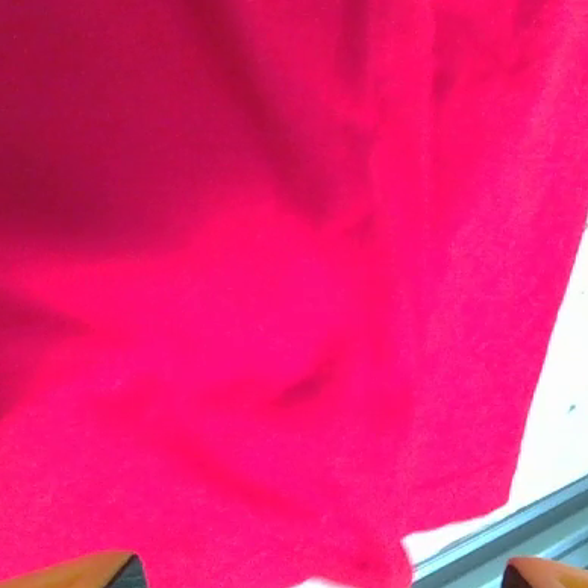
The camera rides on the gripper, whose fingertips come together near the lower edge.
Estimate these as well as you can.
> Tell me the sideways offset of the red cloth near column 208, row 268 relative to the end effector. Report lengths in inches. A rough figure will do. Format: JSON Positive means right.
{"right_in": -1}
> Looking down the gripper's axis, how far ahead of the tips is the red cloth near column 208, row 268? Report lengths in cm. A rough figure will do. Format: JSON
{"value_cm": 5}
